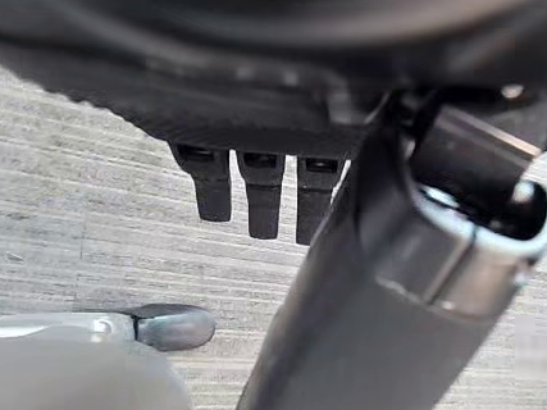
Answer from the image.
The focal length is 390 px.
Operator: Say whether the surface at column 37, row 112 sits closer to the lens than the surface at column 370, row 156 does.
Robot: No.
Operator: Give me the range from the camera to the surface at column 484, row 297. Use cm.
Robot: 4.9cm.
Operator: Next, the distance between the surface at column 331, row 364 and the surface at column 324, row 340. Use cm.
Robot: 0.5cm.
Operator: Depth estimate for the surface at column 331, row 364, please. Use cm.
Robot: 6.3cm.
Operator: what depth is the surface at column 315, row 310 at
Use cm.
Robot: 6.3cm.
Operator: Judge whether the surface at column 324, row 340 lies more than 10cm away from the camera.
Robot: No.
